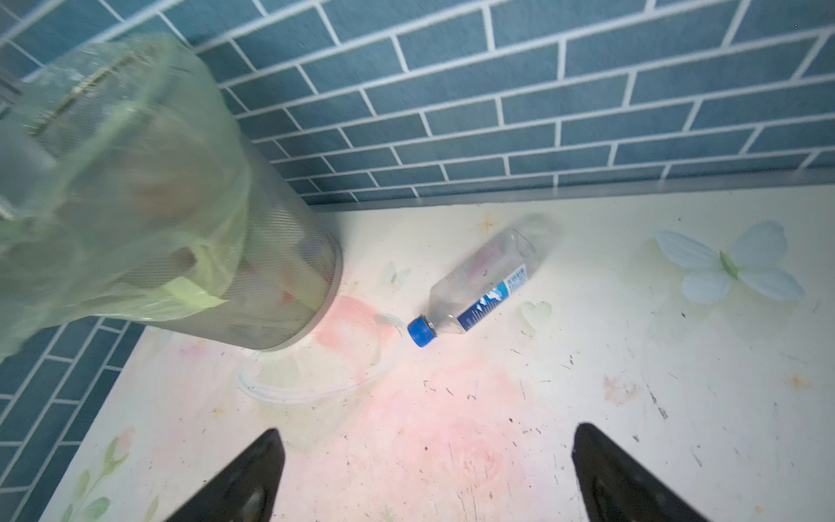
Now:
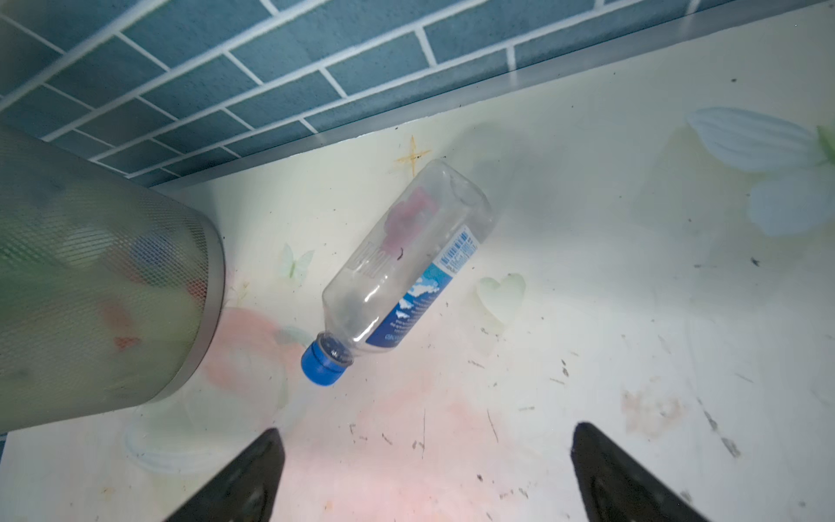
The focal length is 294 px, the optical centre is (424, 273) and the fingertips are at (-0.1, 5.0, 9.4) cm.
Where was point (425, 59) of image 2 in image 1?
[504, 171]
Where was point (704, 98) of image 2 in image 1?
[665, 225]
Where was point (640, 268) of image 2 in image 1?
[620, 309]
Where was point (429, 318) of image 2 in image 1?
[488, 321]
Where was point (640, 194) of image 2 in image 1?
[624, 269]
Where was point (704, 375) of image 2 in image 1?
[652, 372]
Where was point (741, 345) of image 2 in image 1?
[673, 358]
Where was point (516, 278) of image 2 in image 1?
[546, 304]
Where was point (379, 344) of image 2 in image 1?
[462, 323]
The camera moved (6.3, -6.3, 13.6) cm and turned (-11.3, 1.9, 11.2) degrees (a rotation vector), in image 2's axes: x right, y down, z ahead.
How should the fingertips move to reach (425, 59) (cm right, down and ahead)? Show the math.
Same point in image 1: (504, 171)
Lens distortion: small
With the camera's turn undone = (504, 171) rotated by (11.3, -1.9, -11.2) degrees = (472, 87)
Shift in x = 472 - 425 = 47 px
Pixels from centre = 472 - 424 = 48 px
Depth = (focal length * move right - pixels from centre * move ahead) / shift = (294 * 6.3 - 48 * 13.6) / 47 = (1852.2 - 652.8) / 47 = 1199.4 / 47 = 25.5 cm
Right of the camera: about 0.1 cm
Down from the camera: about -17.4 cm
Offset = (right, down, depth) - fingertips = (0.1, -17.4, 25.5) - (-0.1, 5.0, 9.4) = (0.2, -22.4, 16.1) cm
Between the fingers? no
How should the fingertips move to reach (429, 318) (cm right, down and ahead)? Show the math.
Same point in image 1: (488, 321)
Lens distortion: small
With the camera's turn undone = (488, 321) rotated by (11.3, -1.9, -11.2) degrees = (480, 251)
Shift in y = 251 - 318 = -67 px
Pixels from centre = 251 - 273 = -22 px
Depth = (focal length * move down - pixels from centre * move ahead) / shift = (294 * (-6.3) - (-22) * 13.6) / (-67) = (-1852.2 - (-299.2)) / (-67) = -1553 / (-67) = 23.2 cm
Right of the camera: about 0.4 cm
Down from the camera: about 3.3 cm
Offset = (right, down, depth) - fingertips = (0.4, 3.3, 23.2) - (-0.1, 5.0, 9.4) = (0.5, -1.7, 13.8) cm
Between the fingers? no
